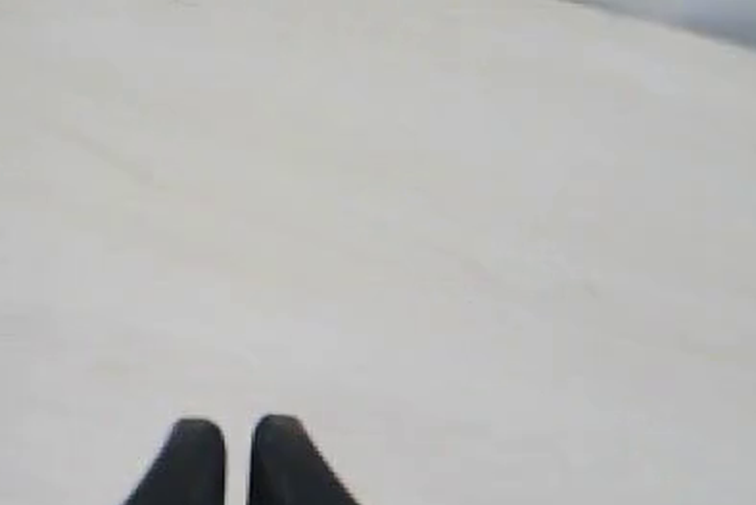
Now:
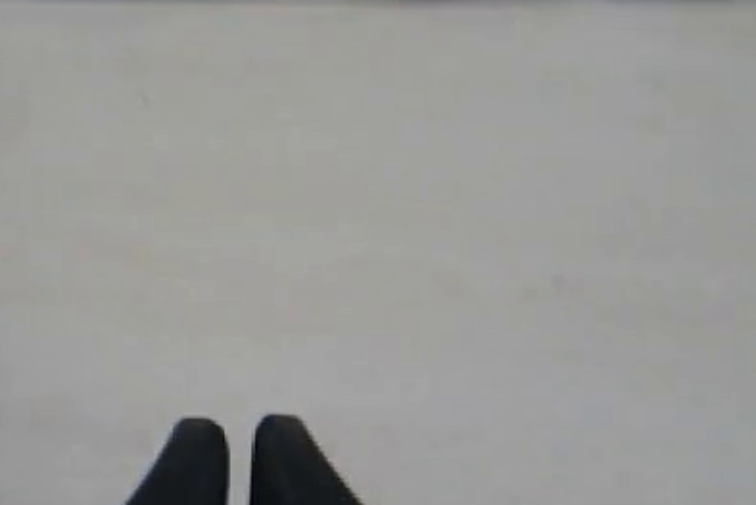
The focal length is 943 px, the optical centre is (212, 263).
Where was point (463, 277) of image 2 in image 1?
[483, 251]
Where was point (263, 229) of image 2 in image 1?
[271, 154]
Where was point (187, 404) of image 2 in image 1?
[167, 343]
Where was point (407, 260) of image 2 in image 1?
[425, 221]
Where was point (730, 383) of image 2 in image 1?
[738, 413]
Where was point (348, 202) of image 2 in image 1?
[366, 142]
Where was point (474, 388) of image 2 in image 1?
[486, 377]
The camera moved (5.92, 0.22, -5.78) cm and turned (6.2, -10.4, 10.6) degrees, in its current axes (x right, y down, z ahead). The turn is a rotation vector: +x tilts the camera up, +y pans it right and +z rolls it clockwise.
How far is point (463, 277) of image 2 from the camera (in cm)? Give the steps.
Match in image 1: (483, 251)
Lens distortion: small
With the camera's turn undone = (483, 251) rotated by (-6.2, 10.4, -10.6) degrees = (683, 286)
Parallax in x = 683 - 463 = 220 px
Pixels from centre = 683 - 212 = 471 px
Depth = (focal length * move right - pixels from centre * move ahead) / parallax = (943 * 5.92 - 471 * (-5.78)) / 220 = (5582.56 - (-2722.38)) / 220 = 8304.94 / 220 = 37.7 cm
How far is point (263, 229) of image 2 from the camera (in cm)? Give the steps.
Match in image 1: (271, 154)
Lens distortion: small
With the camera's turn undone = (271, 154) rotated by (-6.2, 10.4, -10.6) degrees = (433, 229)
Parallax in x = 433 - 263 = 170 px
Pixels from centre = 433 - 212 = 221 px
Depth = (focal length * move right - pixels from centre * move ahead) / parallax = (943 * 5.92 - 221 * (-5.78)) / 170 = (5582.56 - (-1277.38)) / 170 = 6859.94 / 170 = 40.4 cm
